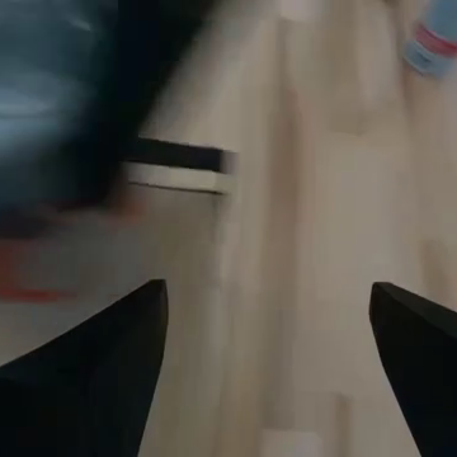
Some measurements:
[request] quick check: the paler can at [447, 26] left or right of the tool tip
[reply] right
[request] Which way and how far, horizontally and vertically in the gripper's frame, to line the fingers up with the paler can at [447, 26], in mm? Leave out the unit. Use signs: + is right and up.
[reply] [186, 109]
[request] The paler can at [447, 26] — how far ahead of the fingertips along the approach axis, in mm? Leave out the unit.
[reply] 341
